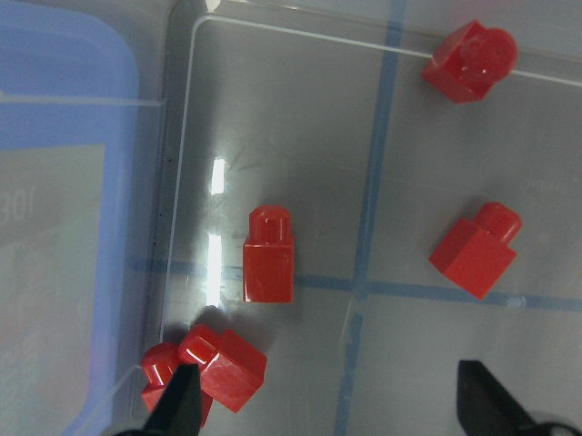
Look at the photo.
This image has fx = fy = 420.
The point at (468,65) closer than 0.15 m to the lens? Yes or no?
No.
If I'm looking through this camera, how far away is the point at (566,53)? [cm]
26.4 cm.
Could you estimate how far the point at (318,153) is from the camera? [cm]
27.9 cm.
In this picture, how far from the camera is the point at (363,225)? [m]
0.290 m.
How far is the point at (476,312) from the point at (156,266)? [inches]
9.1 in.
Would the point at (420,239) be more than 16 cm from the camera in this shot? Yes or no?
Yes.
